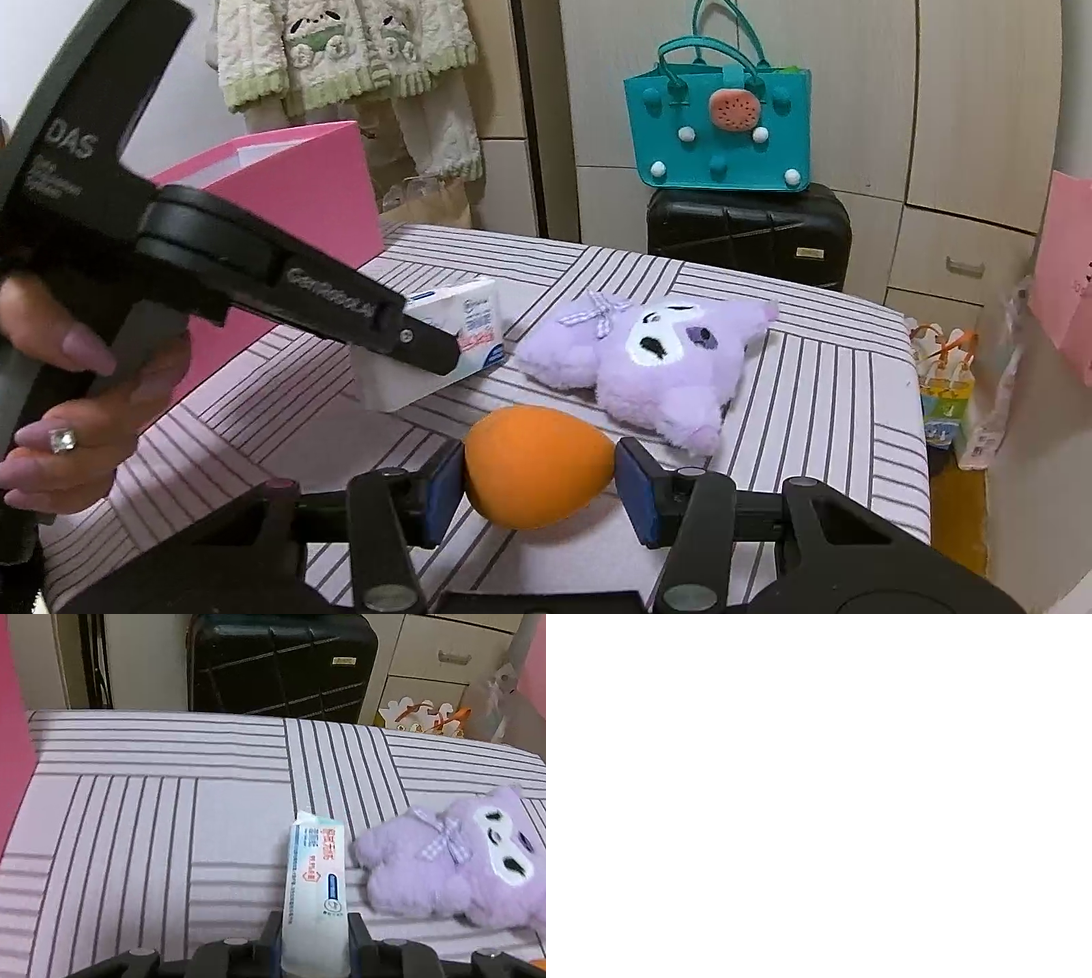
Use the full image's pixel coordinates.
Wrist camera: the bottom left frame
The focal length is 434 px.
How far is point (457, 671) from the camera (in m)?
1.103
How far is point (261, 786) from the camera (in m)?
0.249
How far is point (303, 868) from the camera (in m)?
0.166
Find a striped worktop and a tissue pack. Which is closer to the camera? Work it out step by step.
Striped worktop: pixel (145, 824), depth ≈ 21.5 cm
Tissue pack: pixel (316, 887), depth ≈ 15.8 cm
Compare the depths: 15.8 < 21.5
Answer: tissue pack
